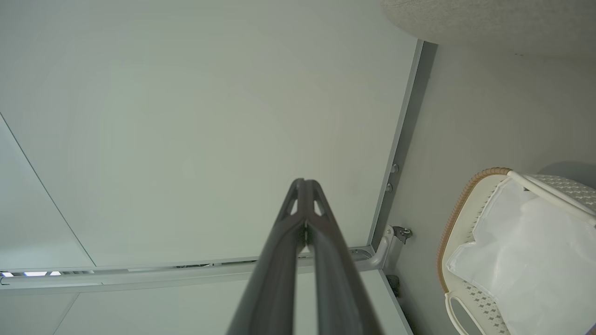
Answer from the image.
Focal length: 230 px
Q: How far is the basket at 454,219 from where the picture was taken?
[a] 205 millimeters [b] 424 millimeters [c] 295 millimeters
A: b
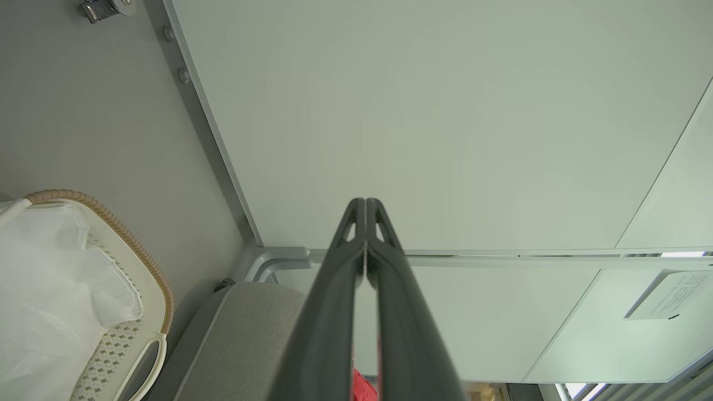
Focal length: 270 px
Q: How far is the basket at 159,290 from where the picture was taken?
[a] 111 millimeters [b] 460 millimeters [c] 226 millimeters
A: b
